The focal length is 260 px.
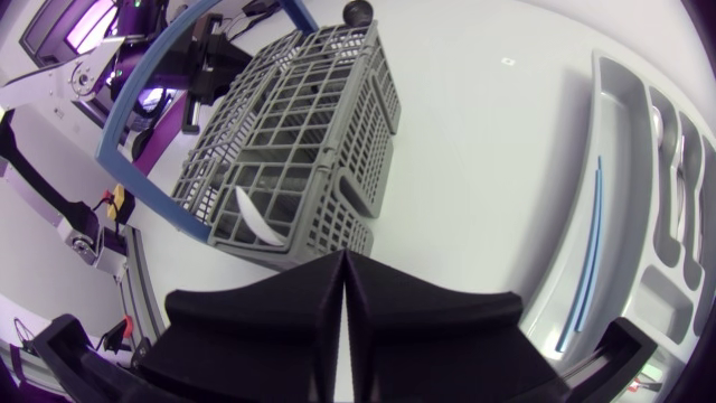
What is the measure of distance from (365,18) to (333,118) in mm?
125

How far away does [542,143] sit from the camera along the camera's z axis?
0.206 meters

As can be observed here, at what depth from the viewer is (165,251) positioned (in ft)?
1.133

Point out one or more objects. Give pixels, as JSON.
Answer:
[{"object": "white utensil", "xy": [257, 218]}]

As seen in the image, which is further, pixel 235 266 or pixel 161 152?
pixel 161 152

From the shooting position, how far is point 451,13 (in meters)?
0.366

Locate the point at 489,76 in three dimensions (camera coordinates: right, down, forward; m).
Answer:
(0.184, -0.145, 0.270)

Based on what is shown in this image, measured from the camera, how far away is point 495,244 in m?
0.187

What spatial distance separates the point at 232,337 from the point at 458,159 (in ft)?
0.806

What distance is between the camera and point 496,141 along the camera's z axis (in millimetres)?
229

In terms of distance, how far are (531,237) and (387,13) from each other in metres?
0.489

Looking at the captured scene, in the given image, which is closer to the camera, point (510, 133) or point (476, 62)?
point (510, 133)

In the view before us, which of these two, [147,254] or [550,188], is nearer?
[550,188]

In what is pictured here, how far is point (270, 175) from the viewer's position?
0.512ft

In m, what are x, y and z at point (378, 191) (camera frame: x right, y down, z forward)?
(0.028, 0.003, 0.228)

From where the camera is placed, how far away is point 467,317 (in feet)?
0.120

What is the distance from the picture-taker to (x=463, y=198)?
0.711 feet

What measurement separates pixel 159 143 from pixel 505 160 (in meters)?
0.776
